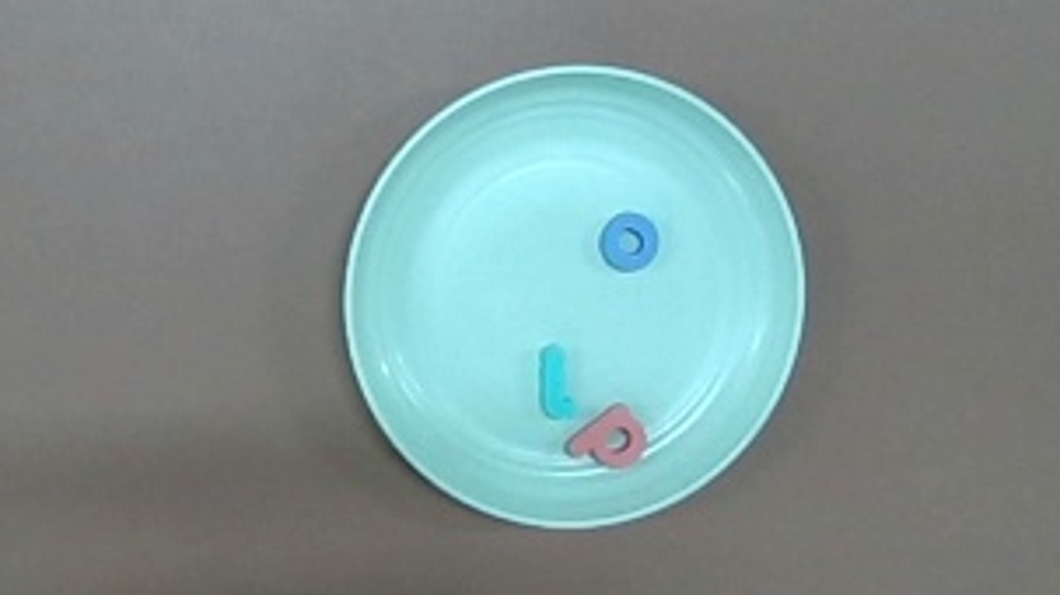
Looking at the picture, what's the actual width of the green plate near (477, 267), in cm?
Roughly 20cm
